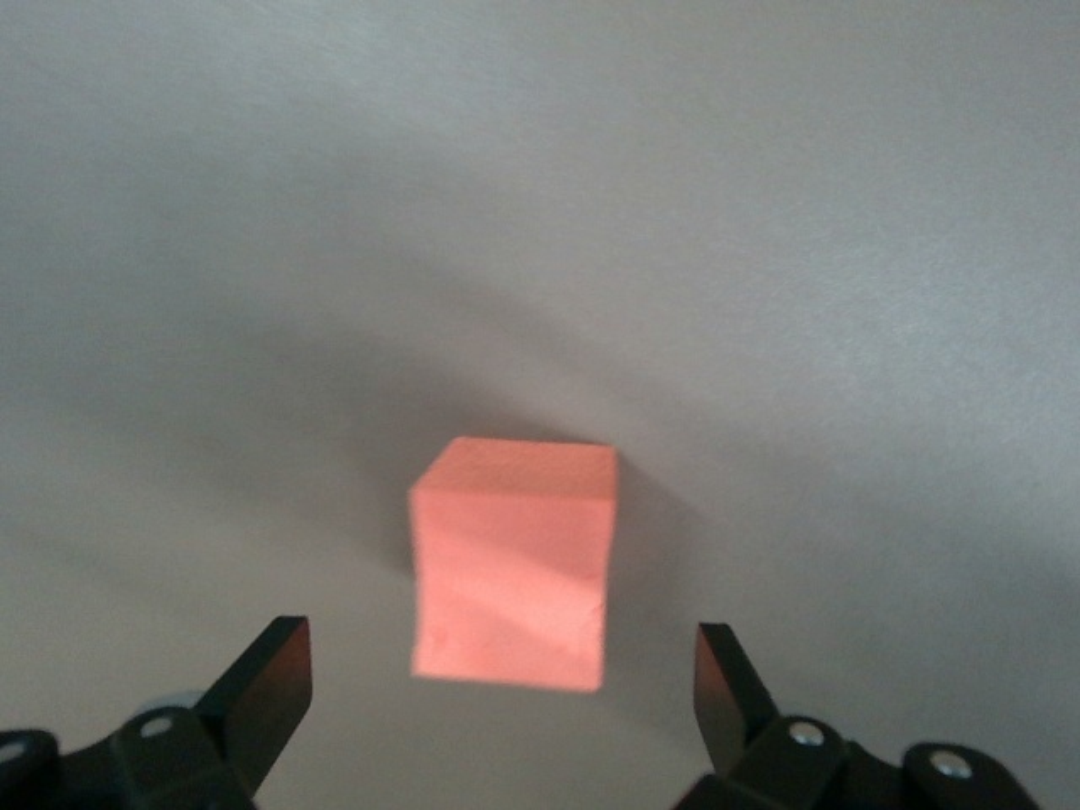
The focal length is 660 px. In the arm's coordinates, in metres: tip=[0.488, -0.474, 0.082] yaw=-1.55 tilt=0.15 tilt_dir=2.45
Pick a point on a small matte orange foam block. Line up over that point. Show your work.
Small matte orange foam block: pixel (512, 515)
Going straight down, the gripper lands at: (520, 600)
Offset right in the image ≈ -0.002 m
Offset up in the image ≈ 0.026 m
Image right, in the arm's axes = (cos(yaw), sin(yaw)) = (cos(-1.55), sin(-1.55)) = (0.021, -1.000)
Image up, in the arm's axes = (-sin(yaw), cos(yaw)) = (1.000, 0.021)
Move = offset right × image right + offset up × image up = -0.002 × (0.021, -1.000) + 0.026 × (1.000, 0.021) = (0.026, 0.003) m
Goal = tip + move = (0.488, -0.474) + (0.026, 0.003) = (0.514, -0.471) m
Distance to move = √(0.026² + 0.003²) = 0.026 m
Lined up before moving (within 0.02 m)? 0.026 ≥ 0.02, so no
